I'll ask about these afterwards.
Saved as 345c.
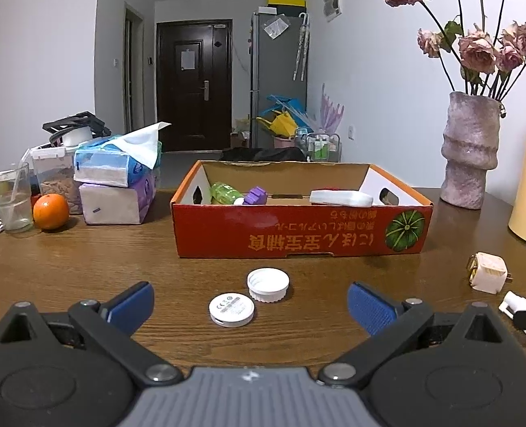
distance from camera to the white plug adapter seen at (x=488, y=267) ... 27.6 centimeters
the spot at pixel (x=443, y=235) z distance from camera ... 42.9 centimeters
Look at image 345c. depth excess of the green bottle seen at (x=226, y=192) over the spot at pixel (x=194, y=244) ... 14.4 centimeters
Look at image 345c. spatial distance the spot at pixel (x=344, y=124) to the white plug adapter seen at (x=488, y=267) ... 183.8 centimeters
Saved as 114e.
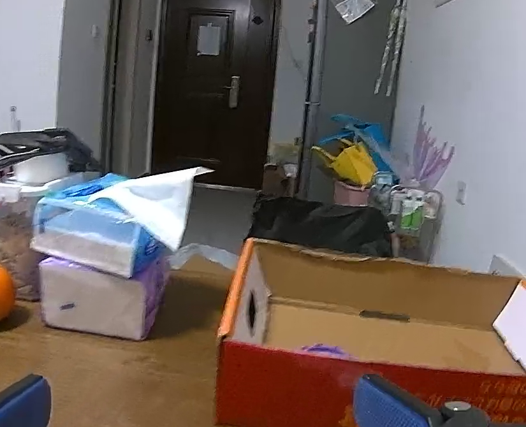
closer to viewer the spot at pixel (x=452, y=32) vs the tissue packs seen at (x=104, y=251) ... the tissue packs seen at (x=104, y=251)
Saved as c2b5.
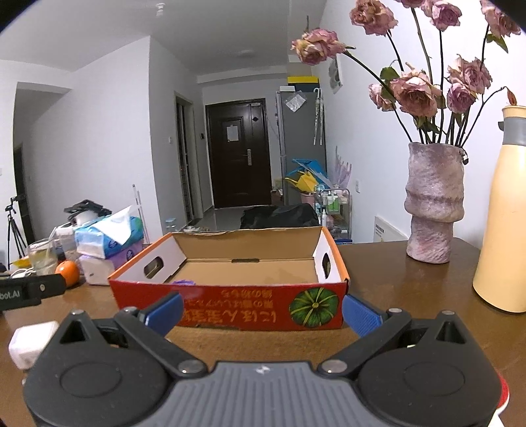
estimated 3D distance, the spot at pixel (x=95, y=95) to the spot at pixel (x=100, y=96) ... 11.3 centimeters
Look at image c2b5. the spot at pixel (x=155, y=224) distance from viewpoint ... 265.4 centimeters
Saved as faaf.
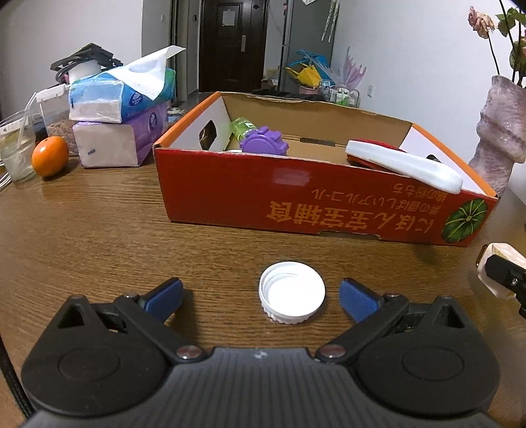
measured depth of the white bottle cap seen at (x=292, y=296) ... 14.1 centimeters
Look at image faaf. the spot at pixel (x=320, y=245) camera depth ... 19.8 centimeters
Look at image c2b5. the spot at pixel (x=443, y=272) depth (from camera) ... 37.5 centimeters
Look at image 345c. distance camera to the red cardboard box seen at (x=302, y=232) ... 34.9 centimeters
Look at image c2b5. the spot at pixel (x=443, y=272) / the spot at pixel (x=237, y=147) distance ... 451.4 centimeters
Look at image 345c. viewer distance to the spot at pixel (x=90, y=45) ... 203.3 centimeters
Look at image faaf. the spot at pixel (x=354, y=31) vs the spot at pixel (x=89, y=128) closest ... the spot at pixel (x=89, y=128)
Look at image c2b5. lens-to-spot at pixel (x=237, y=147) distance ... 443.1 centimeters
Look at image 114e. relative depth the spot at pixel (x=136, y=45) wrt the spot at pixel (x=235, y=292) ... 350.2 centimeters
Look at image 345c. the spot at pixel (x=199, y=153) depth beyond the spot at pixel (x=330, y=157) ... 247.8 centimeters
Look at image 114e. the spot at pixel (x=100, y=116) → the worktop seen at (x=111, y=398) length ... 329.5 centimeters
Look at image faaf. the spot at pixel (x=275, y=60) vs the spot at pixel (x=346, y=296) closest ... the spot at pixel (x=346, y=296)
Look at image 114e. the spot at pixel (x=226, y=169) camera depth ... 475.2 centimeters
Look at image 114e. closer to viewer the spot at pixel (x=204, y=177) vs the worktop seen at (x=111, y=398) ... the worktop seen at (x=111, y=398)
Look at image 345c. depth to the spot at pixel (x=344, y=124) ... 196.2 centimeters
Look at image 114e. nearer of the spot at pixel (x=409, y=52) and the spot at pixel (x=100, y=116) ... the spot at pixel (x=409, y=52)
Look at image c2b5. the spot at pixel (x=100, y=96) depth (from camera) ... 215.4 centimeters
